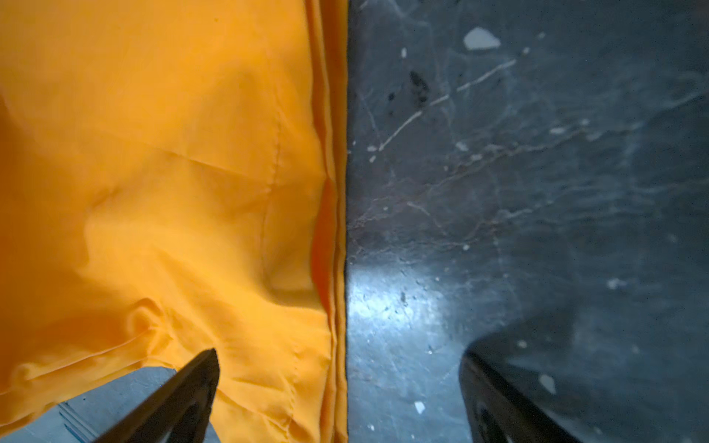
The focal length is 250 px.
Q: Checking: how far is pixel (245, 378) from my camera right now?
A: 5.6 in
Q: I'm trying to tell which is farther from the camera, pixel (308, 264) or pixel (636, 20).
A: pixel (308, 264)
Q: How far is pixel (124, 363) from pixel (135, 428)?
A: 6.5 in
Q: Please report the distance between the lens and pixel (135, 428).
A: 2.4 in
